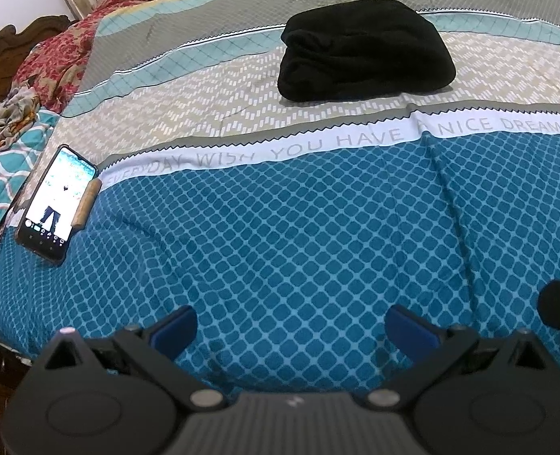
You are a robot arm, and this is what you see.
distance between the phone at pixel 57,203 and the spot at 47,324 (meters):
0.160
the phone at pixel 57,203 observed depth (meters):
0.301
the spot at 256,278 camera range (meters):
0.208
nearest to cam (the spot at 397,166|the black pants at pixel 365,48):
spot at 397,166
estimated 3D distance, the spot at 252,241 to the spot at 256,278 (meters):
0.032
